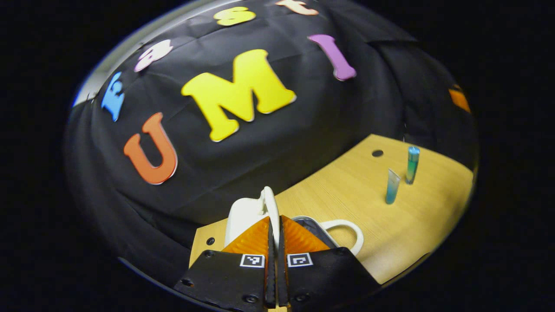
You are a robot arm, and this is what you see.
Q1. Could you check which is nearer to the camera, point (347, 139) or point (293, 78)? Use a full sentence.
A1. In this photo, of point (347, 139) and point (293, 78), the one closer to the camera is point (293, 78).

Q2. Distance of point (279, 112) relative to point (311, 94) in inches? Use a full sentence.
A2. The Euclidean distance from point (311, 94) to point (279, 112) measures 6.6in.

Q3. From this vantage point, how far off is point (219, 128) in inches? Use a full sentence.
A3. The range from the camera to point (219, 128) is 18.0in.

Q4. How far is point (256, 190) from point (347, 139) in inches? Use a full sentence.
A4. The direct distance between point (256, 190) and point (347, 139) works out to 19.7in.

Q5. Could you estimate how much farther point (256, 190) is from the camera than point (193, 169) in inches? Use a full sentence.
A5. Compared with point (193, 169), point (256, 190) is farther from the lens by 3.2in.

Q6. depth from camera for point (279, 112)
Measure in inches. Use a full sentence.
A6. The camera is separated from point (279, 112) by 19.4in.

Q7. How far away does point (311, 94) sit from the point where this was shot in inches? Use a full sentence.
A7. Point (311, 94) appears at a camera distance of 19.7in.

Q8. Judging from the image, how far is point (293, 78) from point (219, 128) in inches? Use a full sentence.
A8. Point (293, 78) and point (219, 128) sit about 14.4in from each other.

